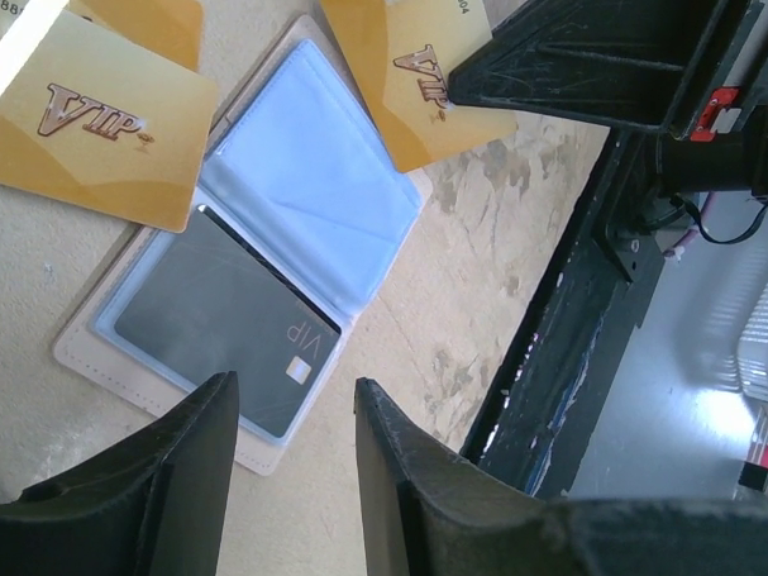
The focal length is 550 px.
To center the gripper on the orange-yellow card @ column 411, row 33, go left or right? right
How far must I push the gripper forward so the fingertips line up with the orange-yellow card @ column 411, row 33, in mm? ~132 millimeters
